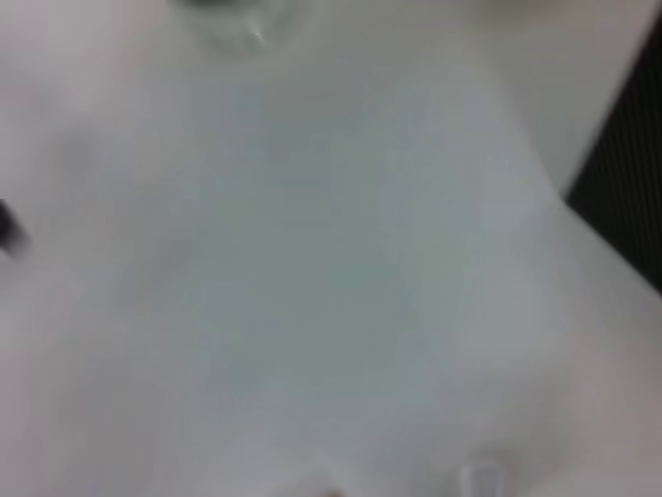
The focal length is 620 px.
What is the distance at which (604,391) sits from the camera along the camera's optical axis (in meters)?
0.208

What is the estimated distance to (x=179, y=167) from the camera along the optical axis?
25.2 centimetres

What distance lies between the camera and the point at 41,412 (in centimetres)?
23.3

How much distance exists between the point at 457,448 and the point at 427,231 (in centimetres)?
7.6

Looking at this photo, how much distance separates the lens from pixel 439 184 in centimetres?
23.5

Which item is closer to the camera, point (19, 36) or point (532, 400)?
point (532, 400)

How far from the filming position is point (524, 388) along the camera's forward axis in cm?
21.1

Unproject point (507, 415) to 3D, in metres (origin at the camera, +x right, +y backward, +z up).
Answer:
(0.056, -0.210, -0.055)

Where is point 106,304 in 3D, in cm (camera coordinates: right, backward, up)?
(-8.8, -24.0, -2.1)

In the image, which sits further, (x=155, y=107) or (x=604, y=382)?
(x=155, y=107)

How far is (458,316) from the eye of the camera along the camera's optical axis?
0.221 m

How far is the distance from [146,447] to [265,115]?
13.3cm

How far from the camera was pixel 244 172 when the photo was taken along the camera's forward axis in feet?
0.812

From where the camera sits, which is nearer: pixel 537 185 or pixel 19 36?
pixel 537 185

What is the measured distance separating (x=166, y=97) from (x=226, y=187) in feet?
0.162

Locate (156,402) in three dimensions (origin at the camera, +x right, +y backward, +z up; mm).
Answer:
(-65, -227, -55)

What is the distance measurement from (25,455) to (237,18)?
0.189m

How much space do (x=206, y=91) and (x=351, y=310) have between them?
0.110 meters

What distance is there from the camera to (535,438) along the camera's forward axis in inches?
8.13

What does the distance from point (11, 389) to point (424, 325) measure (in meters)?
0.156

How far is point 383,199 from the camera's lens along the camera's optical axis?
237mm
